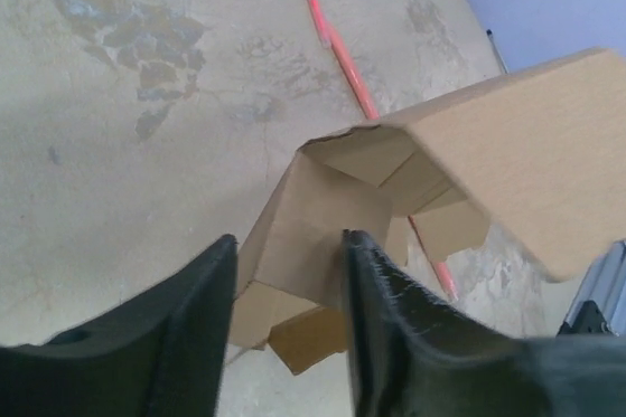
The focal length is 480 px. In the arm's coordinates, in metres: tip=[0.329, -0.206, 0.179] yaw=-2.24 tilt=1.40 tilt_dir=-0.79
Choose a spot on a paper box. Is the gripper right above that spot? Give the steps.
Paper box: pixel (562, 152)
Where the gripper would land: (295, 238)
Gap right in the image ≈ 0.028 m
Gap up in the image ≈ 0.007 m
Image right, in the arm's axes = (cos(yaw), sin(yaw)) = (cos(-2.24), sin(-2.24)) = (-0.620, -0.784)
Image up, in the arm's axes = (-sin(yaw), cos(yaw)) = (0.784, -0.620)
Move = gap right × image right + gap up × image up = 0.028 × (-0.620, -0.784) + 0.007 × (0.784, -0.620) = (-0.012, -0.026) m
Goal = tip + move = (0.329, -0.206) + (-0.012, -0.026) = (0.317, -0.232) m
Distance to move = √((-0.012)² + (-0.026)²) = 0.029 m
Lined up (within 0.02 m)? 0.029 ≥ 0.02, so no
